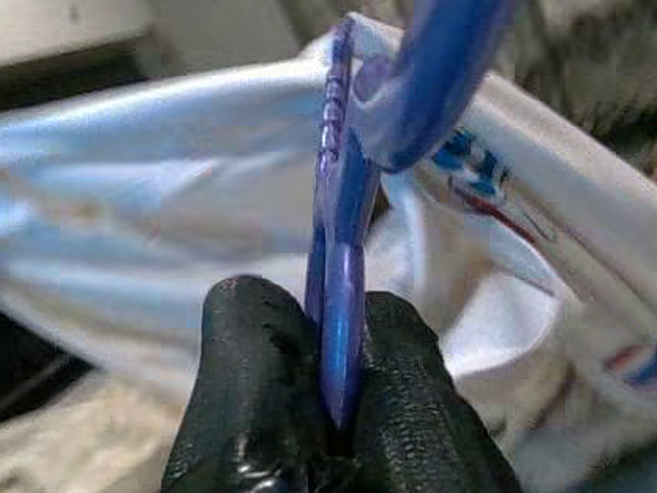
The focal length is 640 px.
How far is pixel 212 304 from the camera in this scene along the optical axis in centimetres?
7.8

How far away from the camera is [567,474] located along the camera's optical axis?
1.159ft

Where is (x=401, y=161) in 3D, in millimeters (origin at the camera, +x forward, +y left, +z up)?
(61, -7, 8)

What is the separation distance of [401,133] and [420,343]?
2.7cm

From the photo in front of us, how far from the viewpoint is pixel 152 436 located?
0.707 metres

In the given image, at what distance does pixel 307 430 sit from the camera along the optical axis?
61 mm

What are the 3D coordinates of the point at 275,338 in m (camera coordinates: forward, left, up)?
(0.070, 0.006, -0.010)

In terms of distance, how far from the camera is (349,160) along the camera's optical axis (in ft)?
0.225

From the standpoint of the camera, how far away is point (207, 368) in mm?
67

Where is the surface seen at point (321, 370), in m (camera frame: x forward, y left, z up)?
(0.072, 0.001, -0.014)

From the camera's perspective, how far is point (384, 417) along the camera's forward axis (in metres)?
0.065

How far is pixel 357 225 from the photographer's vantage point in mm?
74

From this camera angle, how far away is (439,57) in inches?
2.20
